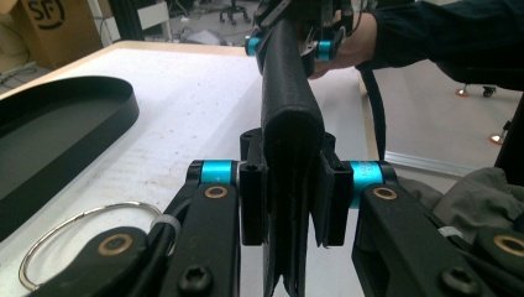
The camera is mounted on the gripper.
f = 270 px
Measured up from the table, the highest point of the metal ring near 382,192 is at 11.4 cm.
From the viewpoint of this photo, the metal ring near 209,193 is 8.5 cm away.
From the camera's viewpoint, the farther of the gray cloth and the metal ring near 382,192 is the gray cloth.
